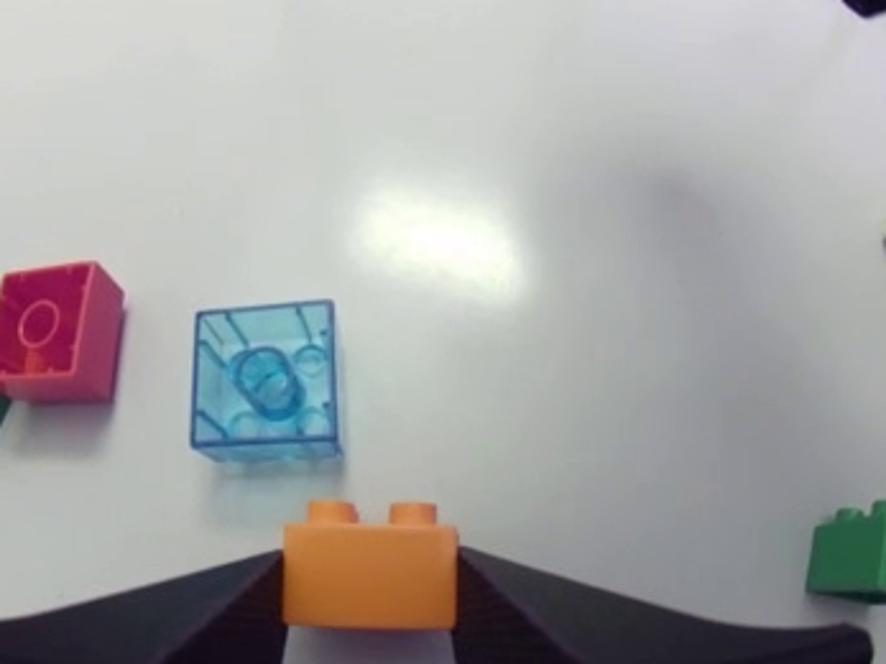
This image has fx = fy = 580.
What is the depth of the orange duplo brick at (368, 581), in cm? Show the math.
Real size ≈ 1.9 cm
Edges: (368, 524), (368, 629)
Size in the image = 629 − 524 = 105 px
Distance from the camera = focal length × real size / size in the image = 580 × 1.9 / 105 = 10.5 cm
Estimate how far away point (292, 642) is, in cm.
12.8
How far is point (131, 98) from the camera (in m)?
0.177
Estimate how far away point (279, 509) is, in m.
0.136
